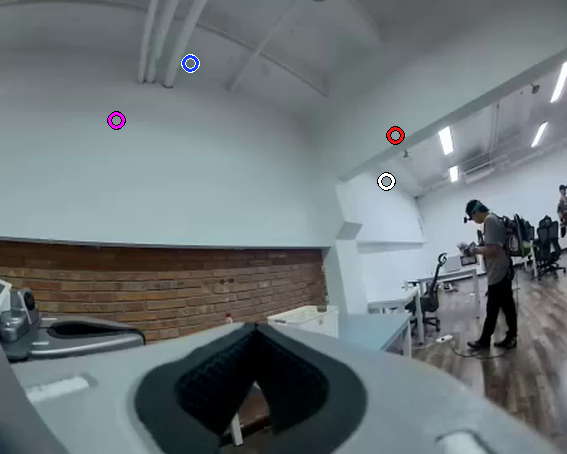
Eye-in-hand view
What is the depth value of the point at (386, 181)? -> 4.32 metres
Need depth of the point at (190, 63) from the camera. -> 1.30 metres
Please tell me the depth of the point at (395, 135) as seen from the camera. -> 1.56 metres
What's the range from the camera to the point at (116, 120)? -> 0.86 metres
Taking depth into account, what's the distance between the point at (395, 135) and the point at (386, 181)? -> 3.11 metres
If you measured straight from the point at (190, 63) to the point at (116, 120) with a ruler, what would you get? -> 0.96 metres
